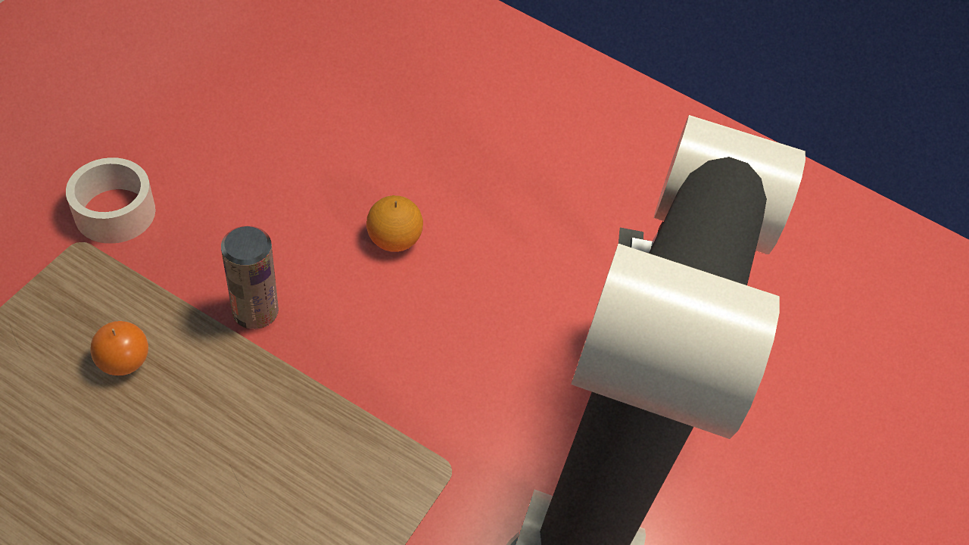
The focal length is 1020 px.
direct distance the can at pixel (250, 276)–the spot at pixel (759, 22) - 1960 mm
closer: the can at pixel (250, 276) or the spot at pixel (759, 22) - the can at pixel (250, 276)
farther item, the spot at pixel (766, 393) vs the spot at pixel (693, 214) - the spot at pixel (766, 393)
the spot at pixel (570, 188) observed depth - 1364 mm
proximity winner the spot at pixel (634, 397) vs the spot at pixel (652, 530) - the spot at pixel (634, 397)
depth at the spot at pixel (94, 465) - 1068 mm
